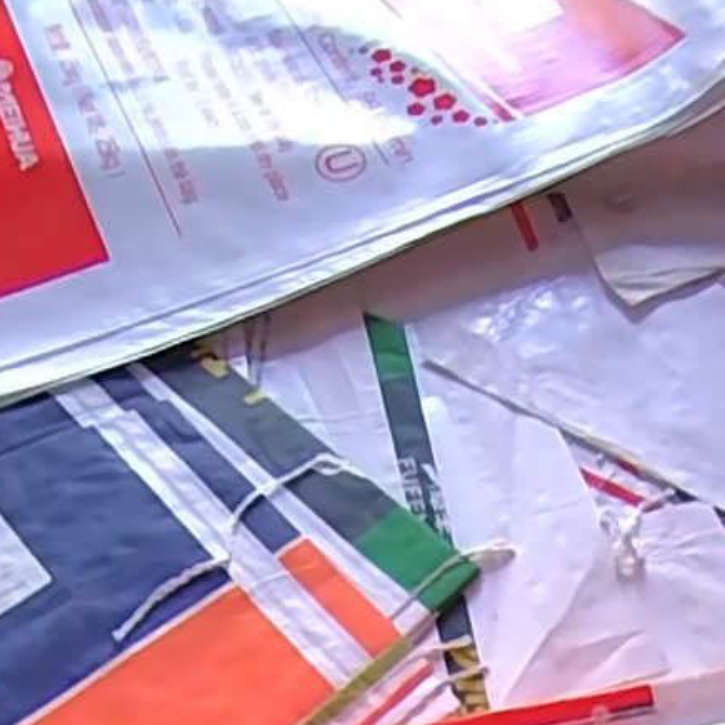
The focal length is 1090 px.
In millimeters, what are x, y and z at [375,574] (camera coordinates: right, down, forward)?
(8, 123, 629)

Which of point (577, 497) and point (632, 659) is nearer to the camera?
point (632, 659)

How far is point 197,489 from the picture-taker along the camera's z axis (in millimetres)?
679

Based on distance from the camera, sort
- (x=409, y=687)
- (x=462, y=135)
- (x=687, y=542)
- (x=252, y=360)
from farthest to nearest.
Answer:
(x=462, y=135)
(x=252, y=360)
(x=687, y=542)
(x=409, y=687)

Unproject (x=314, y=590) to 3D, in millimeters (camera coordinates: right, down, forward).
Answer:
(-27, 132, 630)

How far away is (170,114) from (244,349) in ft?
0.818

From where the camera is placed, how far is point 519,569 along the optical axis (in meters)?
0.635

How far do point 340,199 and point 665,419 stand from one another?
31.0 cm

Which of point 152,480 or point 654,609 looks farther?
point 152,480

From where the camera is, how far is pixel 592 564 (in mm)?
630

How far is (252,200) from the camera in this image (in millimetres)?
850

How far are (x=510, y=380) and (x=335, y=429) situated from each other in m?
0.126

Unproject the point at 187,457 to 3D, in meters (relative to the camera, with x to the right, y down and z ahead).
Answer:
(-0.109, 0.060, 0.699)

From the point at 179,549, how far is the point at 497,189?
0.362 metres

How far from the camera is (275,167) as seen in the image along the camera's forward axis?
876 millimetres

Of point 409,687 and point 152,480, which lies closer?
point 409,687

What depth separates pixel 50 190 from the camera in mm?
869

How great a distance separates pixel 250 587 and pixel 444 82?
1.548 ft

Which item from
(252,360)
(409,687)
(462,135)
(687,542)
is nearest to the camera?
(409,687)

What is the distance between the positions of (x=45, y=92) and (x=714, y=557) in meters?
0.639

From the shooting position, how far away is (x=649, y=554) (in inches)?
24.88

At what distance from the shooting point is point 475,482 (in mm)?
688

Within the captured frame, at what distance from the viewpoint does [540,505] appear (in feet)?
2.186
